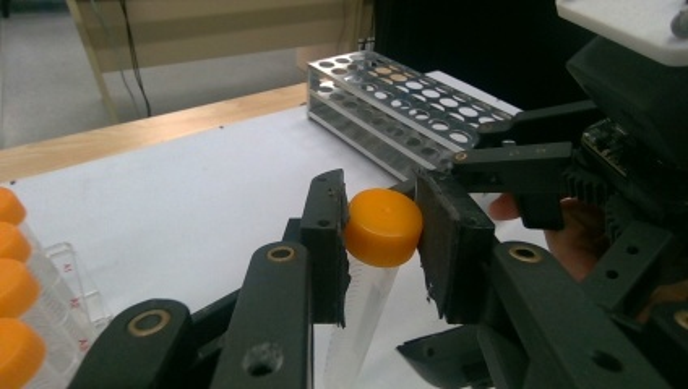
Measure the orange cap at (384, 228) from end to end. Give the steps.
Real size ≈ 1.9 cm
Edge pixels: (349, 221), (419, 235)
Size in pixels = √((419 − 349)² + (235 − 221)²) = 71 px
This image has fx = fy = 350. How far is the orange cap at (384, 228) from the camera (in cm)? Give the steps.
Distance from the camera = focal length × real size ÷ size in pixels = 350 × 1.9 ÷ 71 = 9.4 cm
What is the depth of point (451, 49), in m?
1.255
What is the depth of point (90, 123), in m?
1.650
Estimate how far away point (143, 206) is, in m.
0.311
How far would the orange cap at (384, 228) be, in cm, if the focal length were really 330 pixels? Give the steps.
Distance from the camera = focal length × real size ÷ size in pixels = 330 × 1.9 ÷ 71 = 8.8 cm
